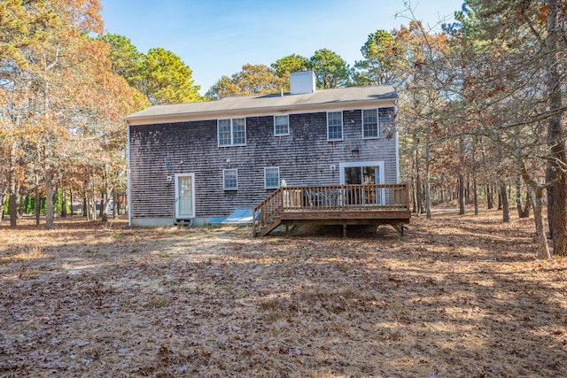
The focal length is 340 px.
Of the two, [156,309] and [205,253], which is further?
[205,253]

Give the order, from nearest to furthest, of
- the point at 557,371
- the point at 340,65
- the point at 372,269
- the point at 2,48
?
the point at 557,371 < the point at 372,269 < the point at 2,48 < the point at 340,65

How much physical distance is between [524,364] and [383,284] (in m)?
3.06

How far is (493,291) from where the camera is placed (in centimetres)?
622

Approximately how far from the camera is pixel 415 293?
616 centimetres

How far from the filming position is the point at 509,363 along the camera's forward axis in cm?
372

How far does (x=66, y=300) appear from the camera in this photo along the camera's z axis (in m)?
5.83

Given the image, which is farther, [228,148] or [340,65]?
[340,65]

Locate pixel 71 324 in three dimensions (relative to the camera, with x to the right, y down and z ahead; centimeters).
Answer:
(-297, 190, 483)

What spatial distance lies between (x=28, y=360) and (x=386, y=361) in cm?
393

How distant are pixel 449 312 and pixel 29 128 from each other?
626 inches

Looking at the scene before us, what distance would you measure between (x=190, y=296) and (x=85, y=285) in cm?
233

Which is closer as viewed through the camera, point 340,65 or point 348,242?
point 348,242

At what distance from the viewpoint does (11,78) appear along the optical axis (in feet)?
51.1

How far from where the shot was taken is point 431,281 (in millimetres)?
6840

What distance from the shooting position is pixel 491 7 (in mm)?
6688

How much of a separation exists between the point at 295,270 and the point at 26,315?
4.87 metres

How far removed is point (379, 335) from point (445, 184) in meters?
30.5

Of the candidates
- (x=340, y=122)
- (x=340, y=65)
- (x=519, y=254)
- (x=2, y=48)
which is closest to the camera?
(x=519, y=254)

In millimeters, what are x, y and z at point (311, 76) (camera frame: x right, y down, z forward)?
(1506, -6070, 18578)

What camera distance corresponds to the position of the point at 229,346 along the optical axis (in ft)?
13.7

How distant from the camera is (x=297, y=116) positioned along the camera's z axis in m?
16.1

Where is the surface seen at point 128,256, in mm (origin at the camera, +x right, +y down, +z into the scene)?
(-4335, 1877, 9602)
